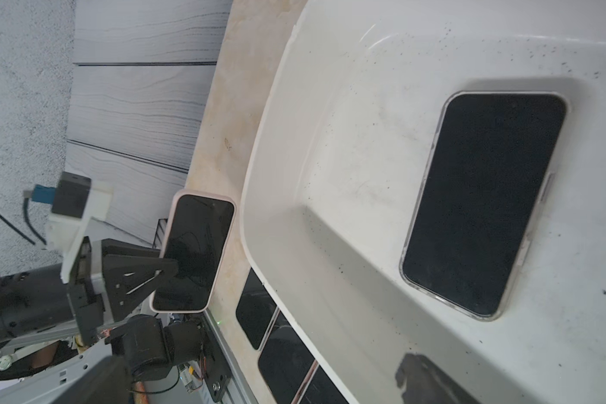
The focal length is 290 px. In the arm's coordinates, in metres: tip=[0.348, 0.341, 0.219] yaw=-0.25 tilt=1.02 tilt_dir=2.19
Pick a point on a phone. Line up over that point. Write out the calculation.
Phone: at (483, 201)
Going straight down, the gripper lands at: (470, 289)
Offset right in the picture ≈ 0.012 m
Offset up in the picture ≈ 0.061 m
Picture right, in the arm's axes = (cos(yaw), sin(yaw)) = (cos(-0.25), sin(-0.25)) = (0.969, -0.247)
Picture up, in the arm's axes = (-sin(yaw), cos(yaw)) = (0.247, 0.969)
Move = offset right · picture right + offset up · picture up = 0.012 · (0.969, -0.247) + 0.061 · (0.247, 0.969) = (0.027, 0.056) m
Goal = tip + move = (0.348, 0.341) + (0.027, 0.056) = (0.375, 0.397) m
Distance to move = √(0.027² + 0.056²) = 0.062 m
Lined up to begin with (within 0.02 m)? 0.062 ≥ 0.02, so no
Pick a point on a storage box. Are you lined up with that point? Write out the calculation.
Storage box: at (303, 143)
Going straight down, the gripper lands at: (470, 289)
Offset right in the picture ≈ -0.140 m
Offset up in the picture ≈ 0.128 m
Picture right, in the arm's axes = (cos(yaw), sin(yaw)) = (cos(-0.25), sin(-0.25)) = (0.969, -0.247)
Picture up, in the arm's axes = (-sin(yaw), cos(yaw)) = (0.247, 0.969)
Move = offset right · picture right + offset up · picture up = -0.140 · (0.969, -0.247) + 0.128 · (0.247, 0.969) = (-0.104, 0.159) m
Goal = tip + move = (0.348, 0.341) + (-0.104, 0.159) = (0.244, 0.500) m
Distance to move = √((-0.104)² + 0.159²) = 0.190 m
Lined up (within 0.02 m)? 0.190 ≥ 0.02, so no
